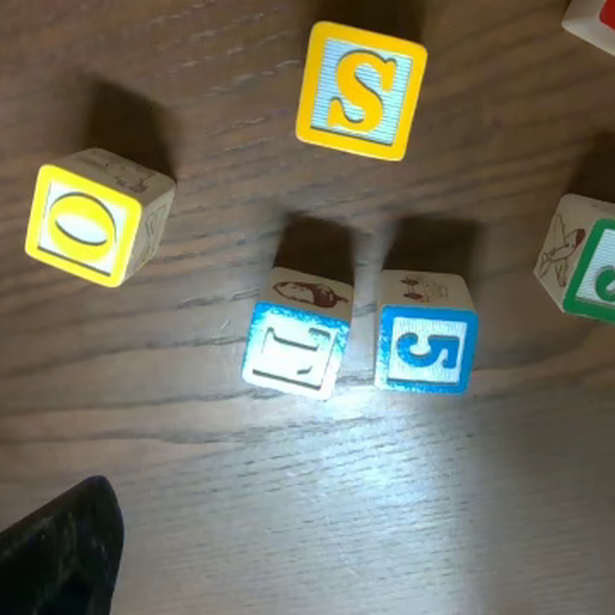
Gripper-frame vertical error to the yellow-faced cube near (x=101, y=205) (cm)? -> 3.2 centimeters up
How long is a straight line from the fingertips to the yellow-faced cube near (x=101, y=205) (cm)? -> roughly 11.4 centimeters
